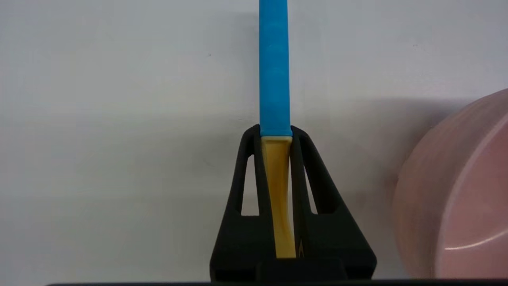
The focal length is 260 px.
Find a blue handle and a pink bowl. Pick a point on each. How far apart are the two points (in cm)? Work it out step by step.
Blue handle: pixel (274, 42), depth ≈ 11.5 cm
Pink bowl: pixel (450, 196), depth ≈ 9.6 cm
Difference in the image plane ≈ 9.3 cm
Depth difference = 11.5 - 9.6 = 1.9 cm
Straight-line distance = √(difference in the image plane² + depth difference²) = √(9.3² + 1.9²) = 9.5 cm
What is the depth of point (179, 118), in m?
0.157
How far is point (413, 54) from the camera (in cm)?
16.6
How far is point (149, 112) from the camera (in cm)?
15.5
